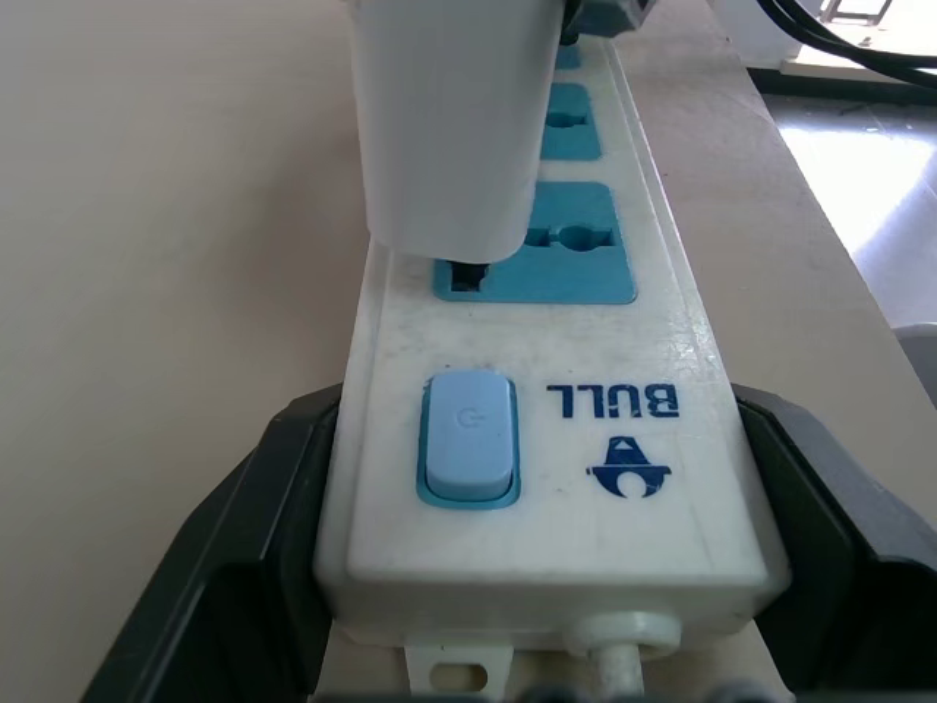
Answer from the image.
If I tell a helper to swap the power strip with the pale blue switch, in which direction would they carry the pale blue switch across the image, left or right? right
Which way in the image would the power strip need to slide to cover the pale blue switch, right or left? left
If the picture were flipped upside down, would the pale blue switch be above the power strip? no
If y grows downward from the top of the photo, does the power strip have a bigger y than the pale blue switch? yes
